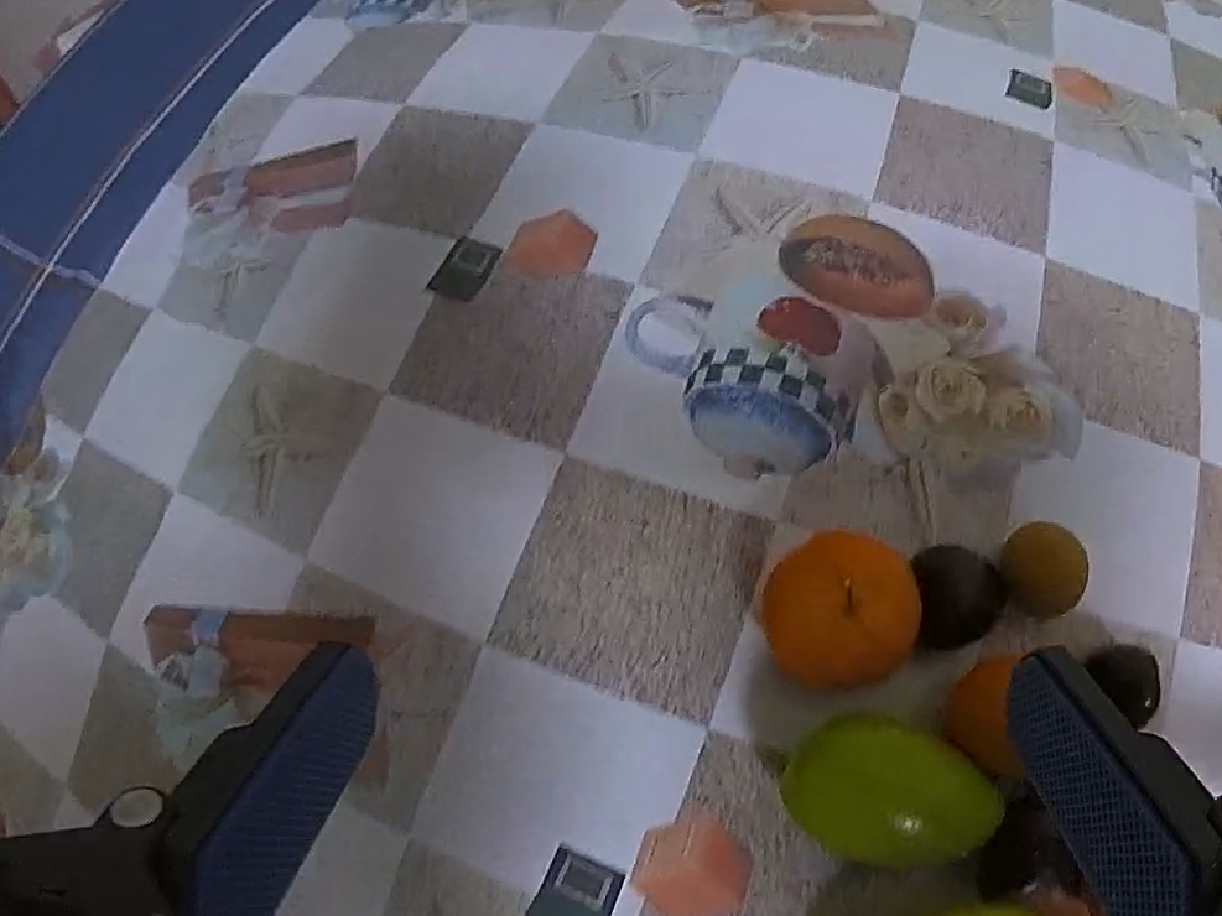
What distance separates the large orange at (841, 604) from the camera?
approx. 171 mm
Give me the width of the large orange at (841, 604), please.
approx. 39 mm
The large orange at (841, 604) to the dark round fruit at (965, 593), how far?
approx. 37 mm
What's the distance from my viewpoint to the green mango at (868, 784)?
approx. 154 mm
